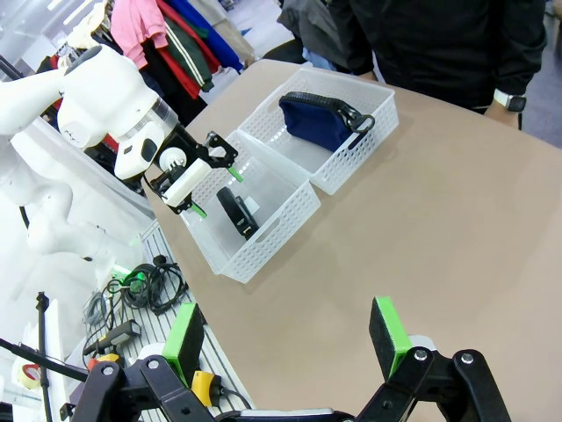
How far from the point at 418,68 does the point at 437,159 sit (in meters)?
0.25

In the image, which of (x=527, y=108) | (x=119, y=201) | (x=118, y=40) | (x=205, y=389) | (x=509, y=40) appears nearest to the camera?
(x=509, y=40)

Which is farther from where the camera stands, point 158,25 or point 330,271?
point 158,25

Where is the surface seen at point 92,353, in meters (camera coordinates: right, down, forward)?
(-0.601, 0.435, 0.823)

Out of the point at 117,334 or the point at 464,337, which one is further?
the point at 117,334

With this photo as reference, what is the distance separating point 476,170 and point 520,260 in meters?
0.16

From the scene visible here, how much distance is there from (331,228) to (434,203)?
169 millimetres

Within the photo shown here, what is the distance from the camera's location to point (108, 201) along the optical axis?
1844mm

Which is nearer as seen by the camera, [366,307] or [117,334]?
[366,307]

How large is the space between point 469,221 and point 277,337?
32.6cm

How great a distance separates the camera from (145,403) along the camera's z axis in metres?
0.09

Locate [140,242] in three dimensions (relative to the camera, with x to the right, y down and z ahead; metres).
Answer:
(-0.511, 0.091, 1.073)

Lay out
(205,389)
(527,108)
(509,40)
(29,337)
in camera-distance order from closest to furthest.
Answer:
1. (509,40)
2. (205,389)
3. (29,337)
4. (527,108)

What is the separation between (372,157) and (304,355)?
13.80 inches

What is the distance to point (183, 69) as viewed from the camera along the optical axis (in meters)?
1.78

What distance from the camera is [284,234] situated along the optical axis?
52.8 centimetres

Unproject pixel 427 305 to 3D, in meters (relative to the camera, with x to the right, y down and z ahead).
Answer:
(0.187, 0.113, 0.370)

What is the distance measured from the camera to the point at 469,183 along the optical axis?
42.0 cm

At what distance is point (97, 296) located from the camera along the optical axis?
100.9cm

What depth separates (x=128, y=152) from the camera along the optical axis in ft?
1.34

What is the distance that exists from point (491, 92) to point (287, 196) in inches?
19.46

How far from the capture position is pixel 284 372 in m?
0.42

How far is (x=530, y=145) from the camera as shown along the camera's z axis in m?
0.39
